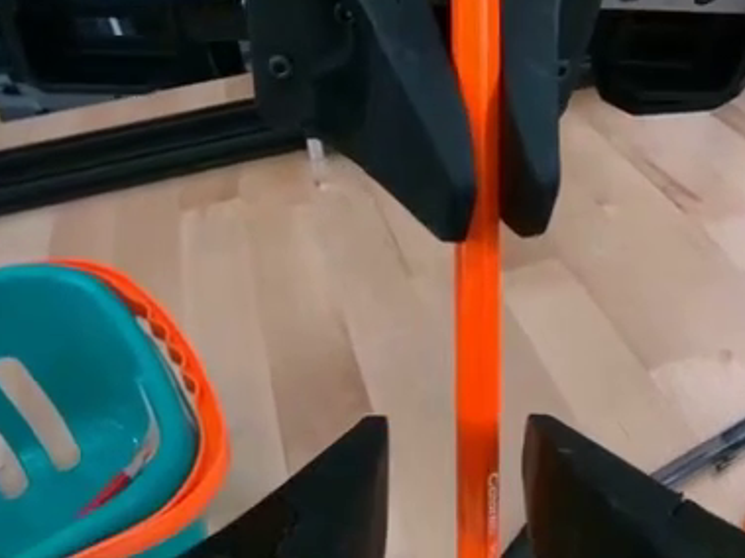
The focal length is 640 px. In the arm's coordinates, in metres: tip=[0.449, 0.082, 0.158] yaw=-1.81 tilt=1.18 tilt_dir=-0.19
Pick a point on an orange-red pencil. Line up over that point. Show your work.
Orange-red pencil: pixel (474, 346)
Where the gripper would land: (459, 443)
Offset right in the image ~ 0.004 m
Offset up in the image ~ 0.009 m
Image right, in the arm's axes = (cos(yaw), sin(yaw)) = (cos(-1.81), sin(-1.81)) = (-0.237, -0.972)
Image up, in the arm's axes = (-sin(yaw), cos(yaw)) = (0.972, -0.237)
Move = offset right * image right + offset up * image up = 0.004 * (-0.237, -0.972) + 0.009 * (0.972, -0.237) = (0.008, -0.006) m
Target = tip + move = (0.449, 0.082) + (0.008, -0.006) = (0.457, 0.076) m
Distance to move = sqrt(0.008**2 + (-0.006)**2) = 0.010 m
Lined up already (within 0.02 m)? 0.010 < 0.02, so yes
